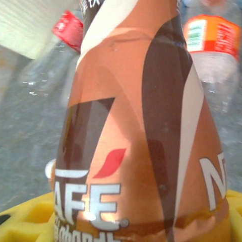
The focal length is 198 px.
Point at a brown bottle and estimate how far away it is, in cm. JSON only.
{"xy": [138, 126], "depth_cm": 4.9}
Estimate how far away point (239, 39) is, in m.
0.188
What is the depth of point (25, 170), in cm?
36.6
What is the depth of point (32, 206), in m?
0.068
